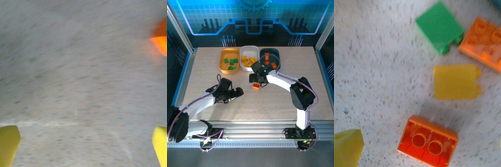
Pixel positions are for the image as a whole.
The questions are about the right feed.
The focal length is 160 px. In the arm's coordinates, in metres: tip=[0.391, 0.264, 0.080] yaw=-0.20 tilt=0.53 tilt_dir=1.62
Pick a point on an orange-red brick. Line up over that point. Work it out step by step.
Orange-red brick: pixel (428, 141)
Where the gripper would land: (440, 116)
Error right in the image: about -0.010 m
Error up in the image: about -0.019 m
Image right, in the arm's axes = (cos(yaw), sin(yaw)) = (cos(-0.20), sin(-0.20)) = (0.980, -0.199)
Image up, in the arm's axes = (-sin(yaw), cos(yaw)) = (0.199, 0.980)
Move = error right * image right + error up * image up = -0.010 * (0.980, -0.199) + (-0.019) * (0.199, 0.980) = (-0.014, -0.017) m
New position = tip + move = (0.391, 0.264) + (-0.014, -0.017) = (0.377, 0.247) m
Length of the move = sqrt((-0.014)^2 + (-0.017)^2) = 0.022 m
Lined up before moving (within 0.02 m)? 0.022 >= 0.02, so no
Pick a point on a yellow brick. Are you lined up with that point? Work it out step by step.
Yellow brick: pixel (456, 82)
Where the gripper would land: (440, 116)
Error right in the image: about 0.016 m
Error up in the image: about 0.034 m
Image right, in the arm's axes = (cos(yaw), sin(yaw)) = (cos(-0.20), sin(-0.20)) = (0.980, -0.199)
Image up, in the arm's axes = (-sin(yaw), cos(yaw)) = (0.199, 0.980)
Move = error right * image right + error up * image up = 0.016 * (0.980, -0.199) + 0.034 * (0.199, 0.980) = (0.022, 0.030) m
New position = tip + move = (0.391, 0.264) + (0.022, 0.030) = (0.413, 0.294) m
Length of the move = sqrt(0.022^2 + 0.030^2) = 0.037 m
Lined up (within 0.02 m)? 0.037 >= 0.02, so no
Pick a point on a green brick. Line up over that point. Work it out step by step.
Green brick: pixel (438, 27)
Where the gripper would land: (440, 116)
Error right in the image: about 0.001 m
Error up in the image: about 0.086 m
Image right, in the arm's axes = (cos(yaw), sin(yaw)) = (cos(-0.20), sin(-0.20)) = (0.980, -0.199)
Image up, in the arm's axes = (-sin(yaw), cos(yaw)) = (0.199, 0.980)
Move = error right * image right + error up * image up = 0.001 * (0.980, -0.199) + 0.086 * (0.199, 0.980) = (0.018, 0.084) m
New position = tip + move = (0.391, 0.264) + (0.018, 0.084) = (0.409, 0.348) m
Length of the move = sqrt(0.018^2 + 0.084^2) = 0.086 m
Lined up before moving (within 0.02 m)? 0.086 >= 0.02, so no
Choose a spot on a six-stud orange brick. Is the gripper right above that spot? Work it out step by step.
Six-stud orange brick: pixel (493, 49)
Where the gripper would land: (440, 116)
Error right in the image: about 0.048 m
Error up in the image: about 0.062 m
Image right, in the arm's axes = (cos(yaw), sin(yaw)) = (cos(-0.20), sin(-0.20)) = (0.980, -0.199)
Image up, in the arm's axes = (-sin(yaw), cos(yaw)) = (0.199, 0.980)
Move = error right * image right + error up * image up = 0.048 * (0.980, -0.199) + 0.062 * (0.199, 0.980) = (0.059, 0.051) m
New position = tip + move = (0.391, 0.264) + (0.059, 0.051) = (0.450, 0.315) m
Length of the move = sqrt(0.059^2 + 0.051^2) = 0.078 m
Lined up (within 0.02 m)? 0.078 >= 0.02, so no
